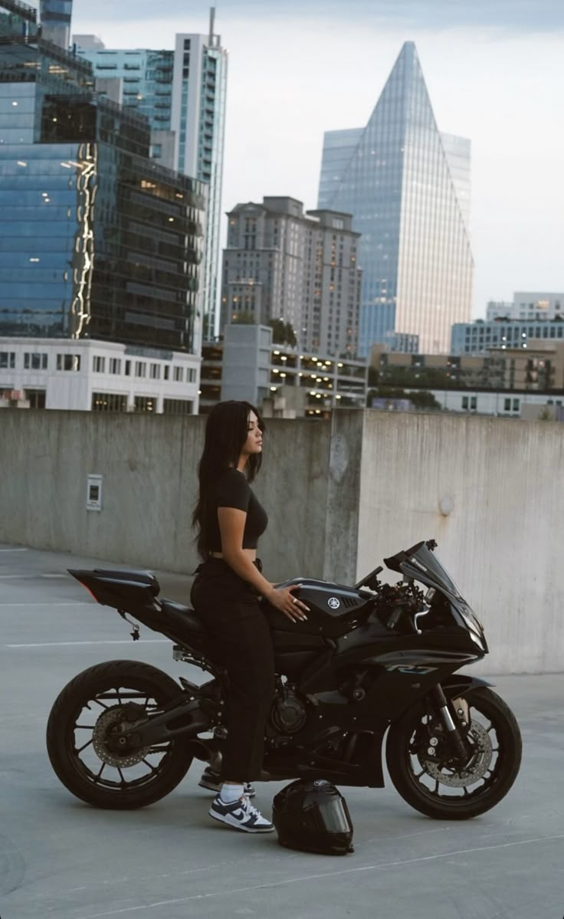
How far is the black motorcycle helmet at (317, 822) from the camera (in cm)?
482.8
